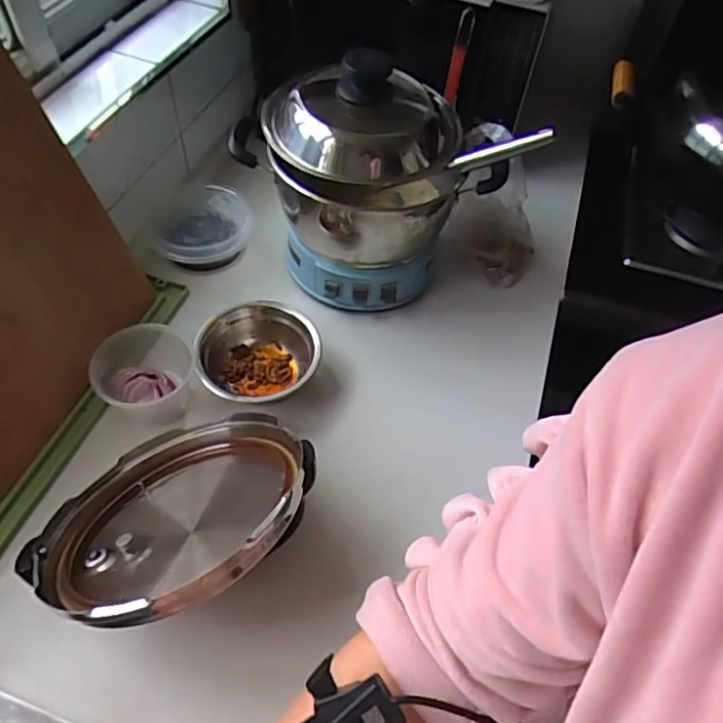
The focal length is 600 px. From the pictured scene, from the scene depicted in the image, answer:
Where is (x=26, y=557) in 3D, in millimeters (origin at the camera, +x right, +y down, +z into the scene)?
(-304, 178, 542)

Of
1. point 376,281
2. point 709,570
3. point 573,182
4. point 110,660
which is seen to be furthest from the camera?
point 573,182

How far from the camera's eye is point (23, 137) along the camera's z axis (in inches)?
23.37

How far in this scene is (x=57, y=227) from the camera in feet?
2.148

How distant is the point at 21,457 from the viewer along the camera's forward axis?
640 millimetres

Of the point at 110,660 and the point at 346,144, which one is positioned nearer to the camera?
the point at 110,660

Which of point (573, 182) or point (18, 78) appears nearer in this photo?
point (18, 78)

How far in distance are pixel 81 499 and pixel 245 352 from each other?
0.853 ft

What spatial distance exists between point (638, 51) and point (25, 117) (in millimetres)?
1028

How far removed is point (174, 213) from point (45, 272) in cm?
25.8

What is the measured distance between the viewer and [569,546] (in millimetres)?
268

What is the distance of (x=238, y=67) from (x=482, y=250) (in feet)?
1.720

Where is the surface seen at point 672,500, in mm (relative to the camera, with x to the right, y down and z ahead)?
(114, 51, 220)

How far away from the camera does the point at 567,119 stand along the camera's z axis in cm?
108.1

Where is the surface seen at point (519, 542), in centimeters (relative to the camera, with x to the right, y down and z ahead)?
(8.1, 9.2, 30.5)

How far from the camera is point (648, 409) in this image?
23.3 cm

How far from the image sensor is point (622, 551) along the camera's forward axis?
23.8 centimetres

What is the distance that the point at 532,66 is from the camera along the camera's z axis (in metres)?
0.904

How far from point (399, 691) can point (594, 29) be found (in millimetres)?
1008

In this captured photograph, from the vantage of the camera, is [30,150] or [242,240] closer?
[30,150]

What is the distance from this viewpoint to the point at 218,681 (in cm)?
54.8

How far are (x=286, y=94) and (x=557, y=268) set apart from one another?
470 millimetres

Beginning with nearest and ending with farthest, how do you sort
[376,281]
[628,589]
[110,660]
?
[628,589], [110,660], [376,281]
